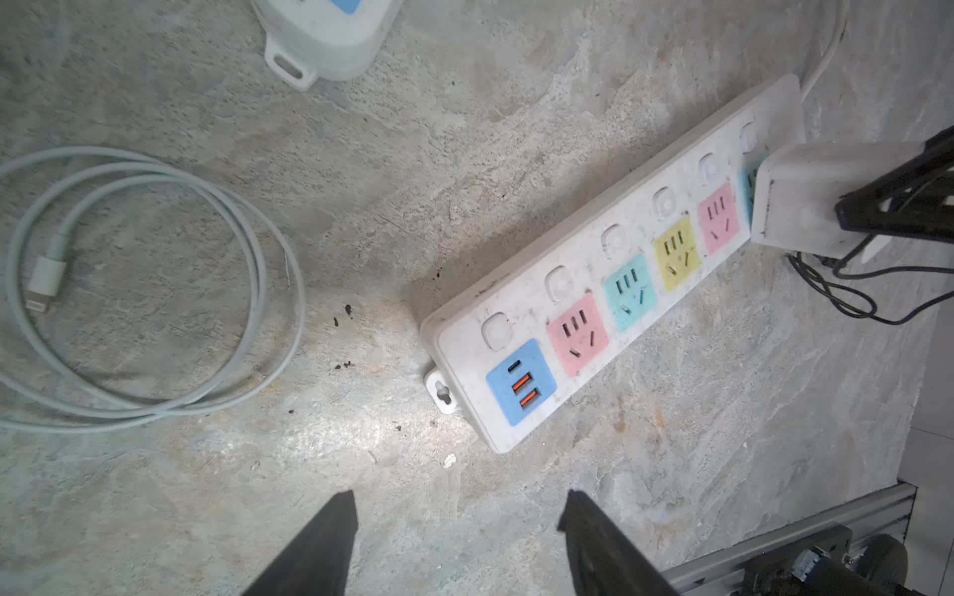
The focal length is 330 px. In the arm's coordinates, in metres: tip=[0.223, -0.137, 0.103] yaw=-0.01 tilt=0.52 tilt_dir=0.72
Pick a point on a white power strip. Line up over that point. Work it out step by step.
White power strip: at (541, 324)
Spot straight below the gripper: (395, 390)
Error right in the picture ~ 0.070 m
Error up in the picture ~ 0.034 m
Picture right, in the arm's axes = (cos(yaw), sin(yaw)) = (cos(-0.01), sin(-0.01)) = (1.000, -0.010)
Picture up, in the arm's axes = (-sin(yaw), cos(yaw)) = (0.010, 1.000)
Move = error right * picture right + error up * picture up = 0.070 * (1.000, -0.010) + 0.034 * (0.010, 1.000) = (0.070, 0.033) m
Goal = tip + move = (0.223, -0.137) + (0.070, 0.033) = (0.293, -0.104) m
Length of the move = sqrt(0.070**2 + 0.033**2) = 0.077 m
Lined up to begin with (within 0.02 m)? 0.077 >= 0.02, so no
